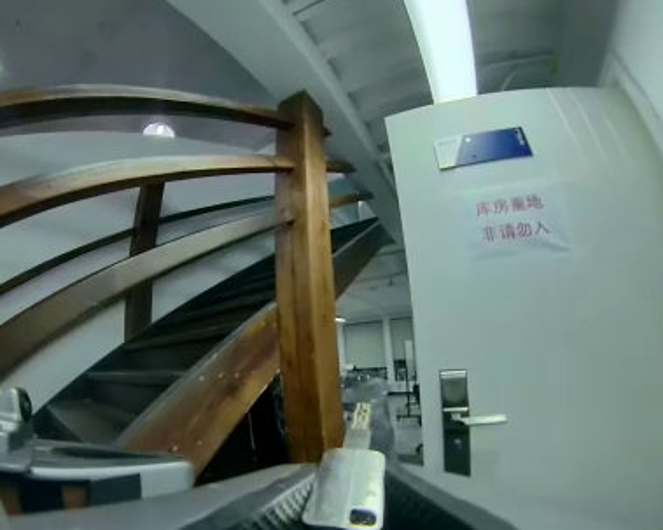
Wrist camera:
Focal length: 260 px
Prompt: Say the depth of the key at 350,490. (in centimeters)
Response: 7.4 centimeters, roughly.

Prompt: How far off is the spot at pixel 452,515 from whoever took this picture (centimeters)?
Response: It's roughly 4.7 centimeters from the lens.

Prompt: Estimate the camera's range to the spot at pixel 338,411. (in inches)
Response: I'd say 30.8 inches.

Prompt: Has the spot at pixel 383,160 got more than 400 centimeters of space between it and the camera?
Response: No.

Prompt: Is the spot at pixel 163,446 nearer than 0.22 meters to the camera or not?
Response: No.

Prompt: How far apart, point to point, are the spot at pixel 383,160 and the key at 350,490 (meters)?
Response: My estimate is 1.719 meters.

